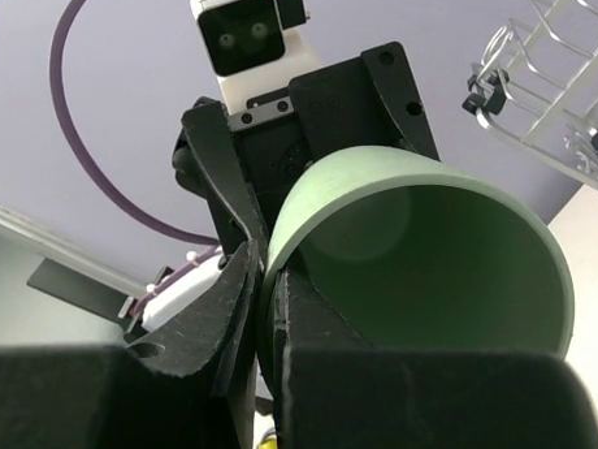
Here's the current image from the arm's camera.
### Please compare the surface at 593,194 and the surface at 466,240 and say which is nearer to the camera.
Looks like the surface at 466,240.

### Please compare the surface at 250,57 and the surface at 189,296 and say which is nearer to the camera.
Looks like the surface at 250,57.

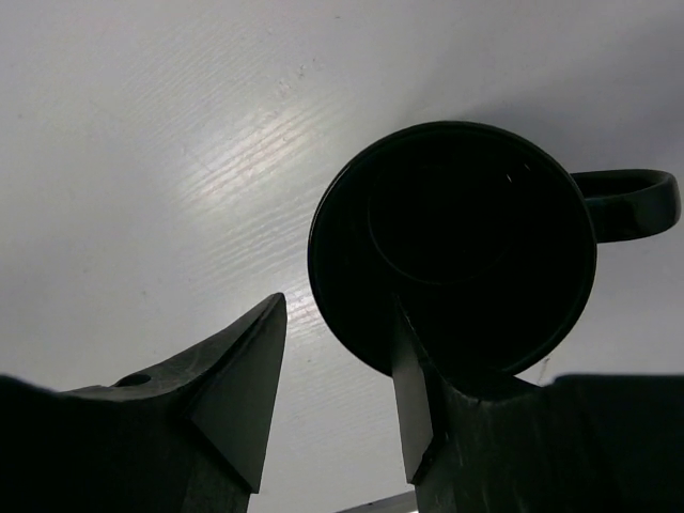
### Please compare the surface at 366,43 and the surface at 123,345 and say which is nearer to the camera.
Looks like the surface at 366,43.

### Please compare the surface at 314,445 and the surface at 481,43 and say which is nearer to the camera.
Looks like the surface at 481,43.

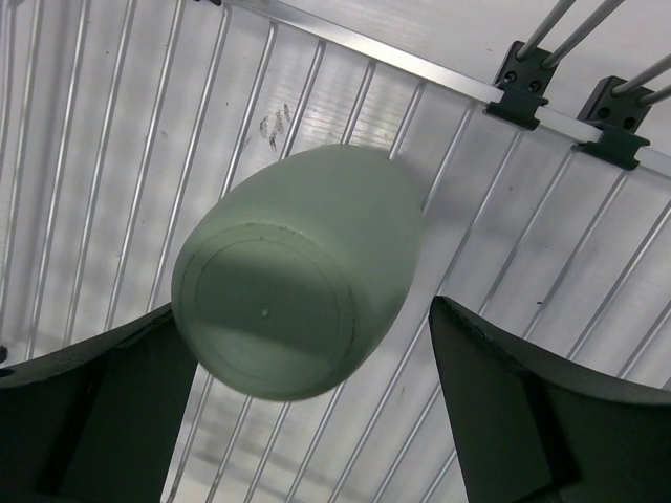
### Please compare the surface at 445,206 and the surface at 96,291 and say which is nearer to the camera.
Looks like the surface at 445,206.

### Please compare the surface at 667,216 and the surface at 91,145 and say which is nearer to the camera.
Looks like the surface at 667,216.

